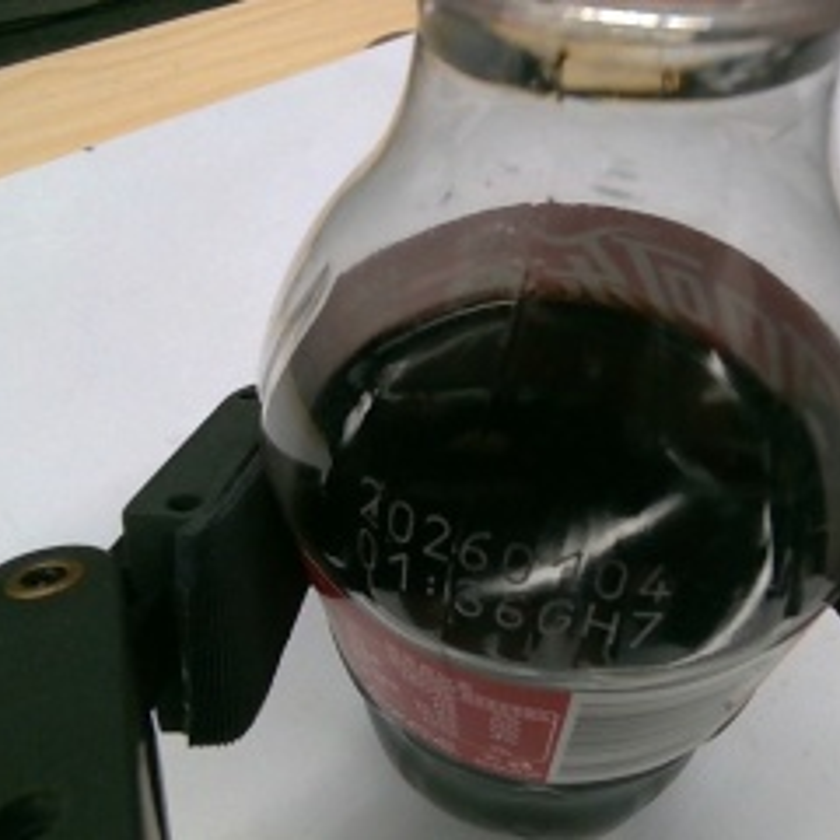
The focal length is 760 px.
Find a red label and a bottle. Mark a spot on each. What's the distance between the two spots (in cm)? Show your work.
Red label: at (491, 722), depth ~ 7.8 cm
Bottle: at (589, 411), depth ~ 6.7 cm
Offset in the image plane ~ 3.3 cm
Depth offset = 7.8 - 6.7 = 1.1 cm
Total distance = sqrt(offset in the image plane**2 + depth offset**2) = sqrt(3.3**2 + 1.1**2) = 3.5 cm
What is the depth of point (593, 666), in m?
0.070
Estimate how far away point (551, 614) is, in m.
0.069
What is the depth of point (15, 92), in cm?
29.3
